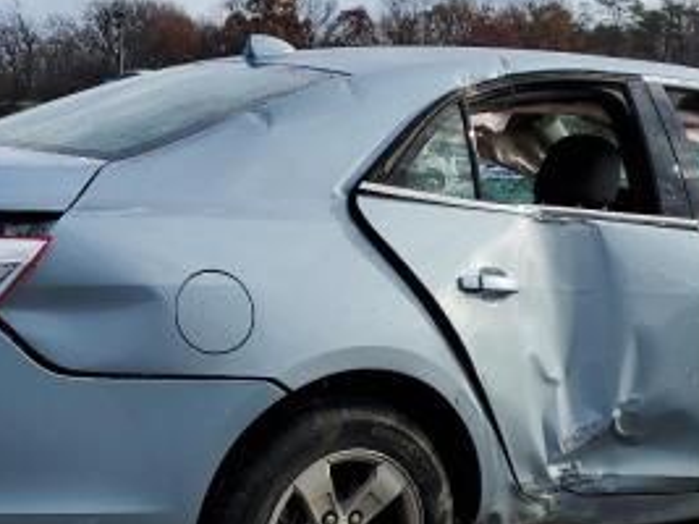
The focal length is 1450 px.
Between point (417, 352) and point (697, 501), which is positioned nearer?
point (417, 352)

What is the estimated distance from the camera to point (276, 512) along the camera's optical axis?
342 cm

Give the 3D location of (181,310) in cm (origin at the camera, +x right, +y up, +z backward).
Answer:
(-38, -11, -328)

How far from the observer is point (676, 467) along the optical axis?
421 centimetres

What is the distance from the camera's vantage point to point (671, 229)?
427 cm

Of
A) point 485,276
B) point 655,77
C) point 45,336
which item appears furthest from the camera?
point 655,77

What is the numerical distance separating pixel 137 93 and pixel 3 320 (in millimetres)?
1322

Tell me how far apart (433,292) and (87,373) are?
37.6 inches

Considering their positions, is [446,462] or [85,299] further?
[446,462]

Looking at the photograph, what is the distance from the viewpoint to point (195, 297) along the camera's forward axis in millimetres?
3302

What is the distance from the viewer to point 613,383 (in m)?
4.07

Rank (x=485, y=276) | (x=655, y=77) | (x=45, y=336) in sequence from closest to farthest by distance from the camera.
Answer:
1. (x=45, y=336)
2. (x=485, y=276)
3. (x=655, y=77)

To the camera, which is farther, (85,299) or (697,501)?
(697,501)

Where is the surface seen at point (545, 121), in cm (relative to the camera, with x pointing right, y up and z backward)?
(58, 41, -432)

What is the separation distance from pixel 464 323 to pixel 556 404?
0.42 m

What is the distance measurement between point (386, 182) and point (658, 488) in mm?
1262

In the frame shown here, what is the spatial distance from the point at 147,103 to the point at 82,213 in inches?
34.1

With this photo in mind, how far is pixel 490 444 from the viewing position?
3.80 m

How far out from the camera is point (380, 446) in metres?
3.57

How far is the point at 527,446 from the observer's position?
12.8 ft

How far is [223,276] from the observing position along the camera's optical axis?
11.0 feet

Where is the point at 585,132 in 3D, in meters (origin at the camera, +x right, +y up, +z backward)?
(0.70, 0.38, -4.38)

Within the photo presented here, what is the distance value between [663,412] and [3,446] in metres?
1.95
